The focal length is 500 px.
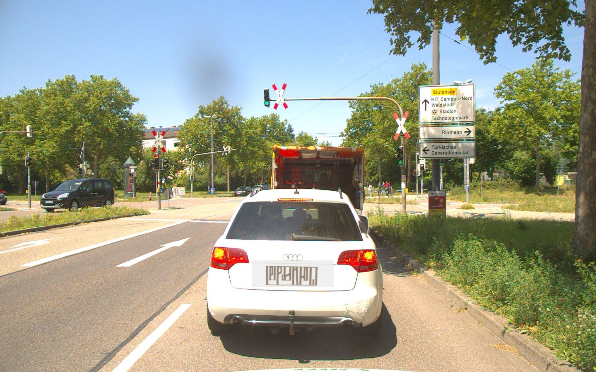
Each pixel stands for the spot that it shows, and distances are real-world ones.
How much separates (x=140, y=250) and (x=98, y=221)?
9783mm

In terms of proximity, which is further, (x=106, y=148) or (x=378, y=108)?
(x=378, y=108)

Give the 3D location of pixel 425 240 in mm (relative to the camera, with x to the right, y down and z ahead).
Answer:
(2440, 1085, 9959)

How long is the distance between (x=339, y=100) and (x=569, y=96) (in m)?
34.7

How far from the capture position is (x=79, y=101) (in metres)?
66.0

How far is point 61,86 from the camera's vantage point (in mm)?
67586

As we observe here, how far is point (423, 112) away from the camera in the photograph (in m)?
18.5

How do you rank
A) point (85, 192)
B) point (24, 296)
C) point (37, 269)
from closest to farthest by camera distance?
point (24, 296), point (37, 269), point (85, 192)

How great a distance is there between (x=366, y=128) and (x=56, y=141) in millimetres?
42096

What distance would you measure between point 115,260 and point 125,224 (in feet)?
31.8

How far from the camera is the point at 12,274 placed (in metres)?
8.22

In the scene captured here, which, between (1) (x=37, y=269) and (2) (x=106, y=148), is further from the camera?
(2) (x=106, y=148)

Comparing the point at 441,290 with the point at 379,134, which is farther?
the point at 379,134

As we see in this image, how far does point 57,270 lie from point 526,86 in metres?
53.3

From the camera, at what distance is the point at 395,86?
6076cm

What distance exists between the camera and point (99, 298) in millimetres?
6649

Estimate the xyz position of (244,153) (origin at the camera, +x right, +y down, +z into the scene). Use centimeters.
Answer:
(-929, -450, 7969)

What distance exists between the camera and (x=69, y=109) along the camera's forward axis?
6509cm

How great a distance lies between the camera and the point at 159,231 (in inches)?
629

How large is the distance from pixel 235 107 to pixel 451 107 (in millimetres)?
62383

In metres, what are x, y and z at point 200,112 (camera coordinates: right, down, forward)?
(-16.32, -10.66, 79.71)

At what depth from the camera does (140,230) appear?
16427mm

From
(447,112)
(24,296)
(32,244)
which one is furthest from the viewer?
(447,112)
